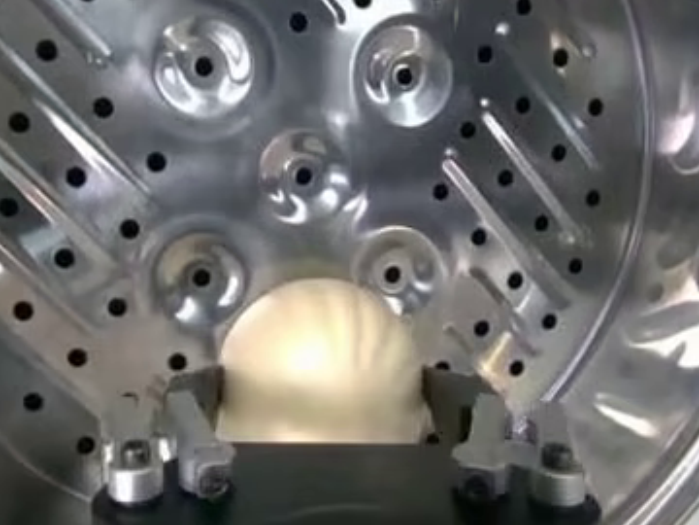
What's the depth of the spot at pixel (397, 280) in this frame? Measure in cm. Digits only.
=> 24
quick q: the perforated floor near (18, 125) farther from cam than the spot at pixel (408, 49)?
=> No
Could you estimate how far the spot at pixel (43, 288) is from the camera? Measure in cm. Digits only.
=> 21
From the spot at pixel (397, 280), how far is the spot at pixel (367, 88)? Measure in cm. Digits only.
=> 7
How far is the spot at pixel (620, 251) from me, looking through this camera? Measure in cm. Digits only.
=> 27
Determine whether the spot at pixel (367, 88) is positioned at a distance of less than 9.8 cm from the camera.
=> No
